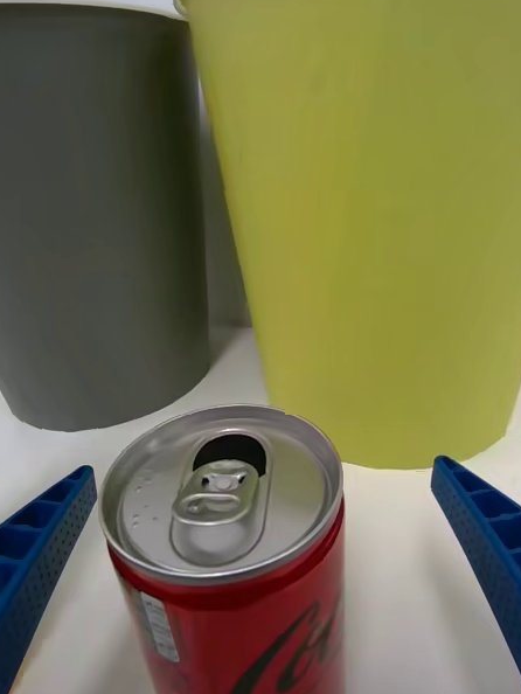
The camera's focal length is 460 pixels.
camera to the gray bin at <97, 224> distance pls
Answer:
24.5 centimetres
What's the camera's distance to the light green bin at <384, 213>?
Answer:
17.8 centimetres
Not the pixel distance, the real one: how far is the light green bin at <384, 213> from the red can at <236, 550>?
Answer:
14.0 centimetres
Report the depth value at the red can at <236, 550>.
Answer:
8.5 centimetres
please estimate depth for the spot at pixel <127, 228>
Answer:
25.5 centimetres
Which is the more distant of the spot at pixel <446, 442> and the spot at pixel <334, 518>?
Answer:
the spot at pixel <446, 442>
Please report how much more distance separates the camera from the spot at pixel <261, 33> than from the spot at pixel <331, 687>.
Answer:
4.9 centimetres
